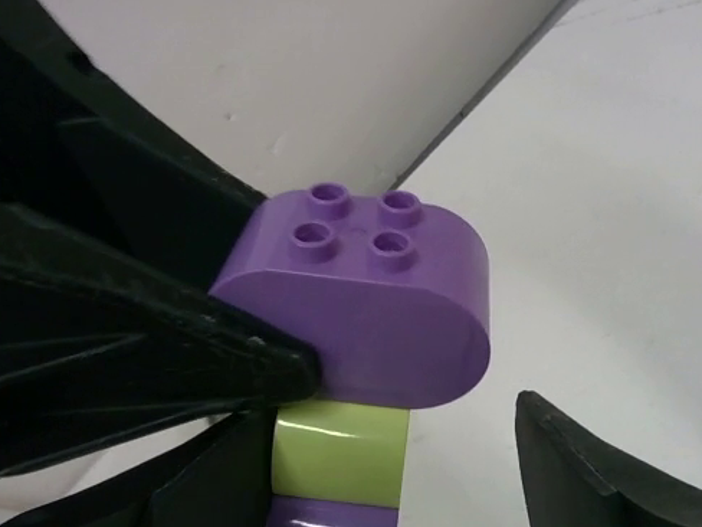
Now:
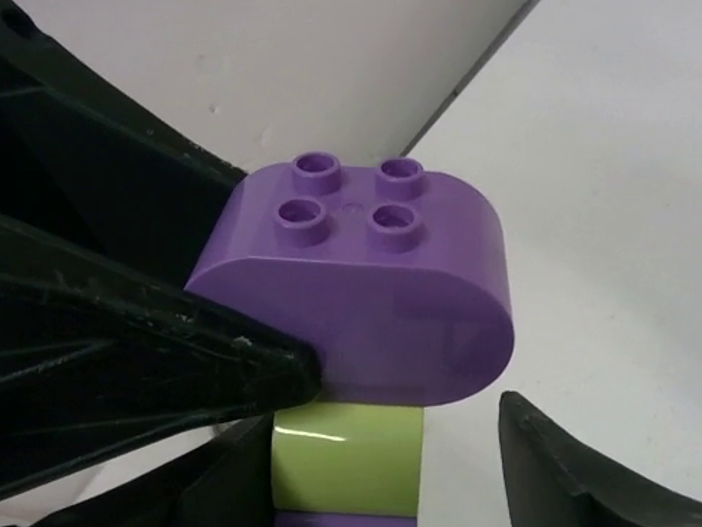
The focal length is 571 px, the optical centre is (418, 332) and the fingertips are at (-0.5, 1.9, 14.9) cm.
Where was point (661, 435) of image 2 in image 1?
[652, 447]
